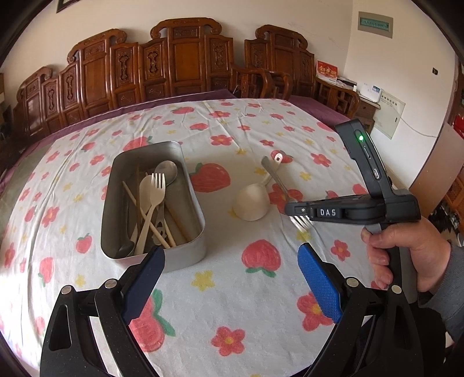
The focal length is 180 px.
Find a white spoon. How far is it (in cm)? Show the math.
Location: (252, 203)
Endpoints: (247, 186), (265, 214)
Apparent size = sqrt((265 - 247)^2 + (214 - 186)^2) = 33 px
Actual size ≈ 4.9 cm
Depth = focal length * actual size / apparent size = 180 * 4.9 / 33 = 26.7 cm
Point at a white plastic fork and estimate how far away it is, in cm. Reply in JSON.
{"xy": [158, 182], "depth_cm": 25.6}
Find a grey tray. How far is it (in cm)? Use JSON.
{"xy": [118, 220], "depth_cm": 21.9}
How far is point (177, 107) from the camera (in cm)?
58.3
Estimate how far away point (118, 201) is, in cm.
23.7
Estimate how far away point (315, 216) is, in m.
0.172
